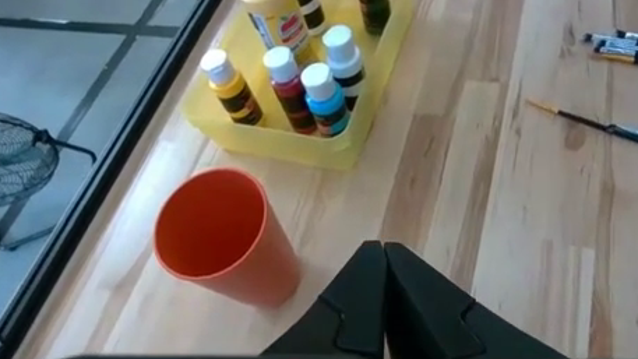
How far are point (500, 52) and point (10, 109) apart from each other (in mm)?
2359

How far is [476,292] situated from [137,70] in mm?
2026

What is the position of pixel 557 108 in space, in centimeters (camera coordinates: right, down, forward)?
(23.0, -6.8, 42.5)

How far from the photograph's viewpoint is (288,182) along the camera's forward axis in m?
0.47

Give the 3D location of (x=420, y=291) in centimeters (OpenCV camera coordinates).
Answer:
(1.7, 1.9, 7.5)

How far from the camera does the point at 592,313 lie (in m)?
0.33

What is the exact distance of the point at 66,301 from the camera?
0.46 metres

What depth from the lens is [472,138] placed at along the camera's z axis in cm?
43.4

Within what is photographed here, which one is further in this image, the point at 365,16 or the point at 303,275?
the point at 365,16

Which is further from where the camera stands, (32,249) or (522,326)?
(32,249)

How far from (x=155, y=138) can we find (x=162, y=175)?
0.191 ft

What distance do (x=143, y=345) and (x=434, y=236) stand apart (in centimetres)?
28.3

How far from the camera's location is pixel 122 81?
204.7 cm

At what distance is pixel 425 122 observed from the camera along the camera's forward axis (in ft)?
1.50

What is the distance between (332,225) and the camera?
42.7cm

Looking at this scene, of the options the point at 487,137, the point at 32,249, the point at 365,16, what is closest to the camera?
the point at 487,137

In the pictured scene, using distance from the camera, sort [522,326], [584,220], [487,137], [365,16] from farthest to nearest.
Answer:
[365,16] → [487,137] → [584,220] → [522,326]

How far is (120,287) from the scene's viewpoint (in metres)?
0.46

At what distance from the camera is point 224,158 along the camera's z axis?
50.5 cm

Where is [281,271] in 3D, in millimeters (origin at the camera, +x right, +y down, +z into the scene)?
(-29, 73, 359)

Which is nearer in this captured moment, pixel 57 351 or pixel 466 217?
pixel 466 217

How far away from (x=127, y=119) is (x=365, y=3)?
1.031ft

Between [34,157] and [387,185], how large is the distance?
5.049 feet
